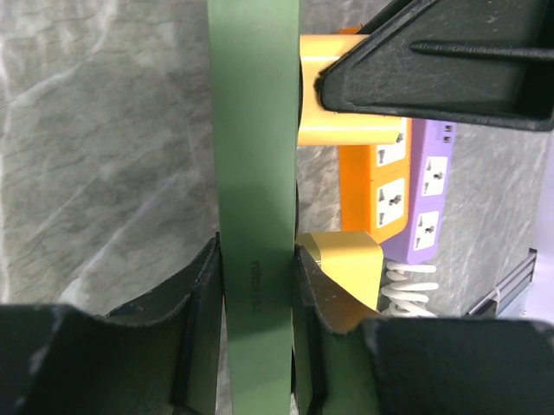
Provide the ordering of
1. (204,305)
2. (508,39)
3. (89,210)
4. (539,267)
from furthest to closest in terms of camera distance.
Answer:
(539,267), (89,210), (508,39), (204,305)

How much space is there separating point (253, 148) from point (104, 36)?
100 mm

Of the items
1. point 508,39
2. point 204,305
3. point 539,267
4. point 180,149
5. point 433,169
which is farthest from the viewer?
point 539,267

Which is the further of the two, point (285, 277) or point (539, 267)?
point (539, 267)

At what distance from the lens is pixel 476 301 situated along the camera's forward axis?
53.0cm

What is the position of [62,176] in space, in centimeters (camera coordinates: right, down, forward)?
(-9.9, -1.5, 15.6)

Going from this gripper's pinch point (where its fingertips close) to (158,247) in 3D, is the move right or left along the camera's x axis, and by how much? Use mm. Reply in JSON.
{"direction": "left", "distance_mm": 61}

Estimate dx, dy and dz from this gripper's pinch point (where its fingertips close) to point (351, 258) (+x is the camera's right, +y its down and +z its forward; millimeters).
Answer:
(41, 5, 9)

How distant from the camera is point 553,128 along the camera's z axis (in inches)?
4.54

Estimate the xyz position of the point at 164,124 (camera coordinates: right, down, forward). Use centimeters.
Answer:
(-5.9, -4.5, 17.8)

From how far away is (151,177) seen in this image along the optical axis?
0.592ft

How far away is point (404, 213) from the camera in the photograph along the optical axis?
0.280 m

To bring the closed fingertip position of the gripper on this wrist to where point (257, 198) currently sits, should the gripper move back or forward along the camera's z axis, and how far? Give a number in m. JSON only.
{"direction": "back", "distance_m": 0.030}

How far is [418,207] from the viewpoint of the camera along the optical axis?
0.288 m

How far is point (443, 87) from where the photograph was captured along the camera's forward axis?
0.405ft

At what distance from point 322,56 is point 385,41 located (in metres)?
0.022

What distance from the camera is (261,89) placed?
0.107 meters

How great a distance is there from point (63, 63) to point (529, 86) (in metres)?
0.186

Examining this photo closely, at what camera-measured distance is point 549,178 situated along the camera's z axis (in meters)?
0.599

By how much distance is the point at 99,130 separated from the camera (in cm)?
16.0

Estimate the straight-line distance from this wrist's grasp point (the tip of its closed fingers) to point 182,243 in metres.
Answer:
0.071

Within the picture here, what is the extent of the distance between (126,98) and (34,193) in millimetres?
61

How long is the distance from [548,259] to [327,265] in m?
0.718

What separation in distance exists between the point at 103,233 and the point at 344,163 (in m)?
0.172

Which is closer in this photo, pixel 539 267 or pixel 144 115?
pixel 144 115

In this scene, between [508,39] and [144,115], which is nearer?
[508,39]

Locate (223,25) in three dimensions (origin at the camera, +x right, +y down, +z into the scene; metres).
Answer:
(-0.015, -0.055, 0.100)
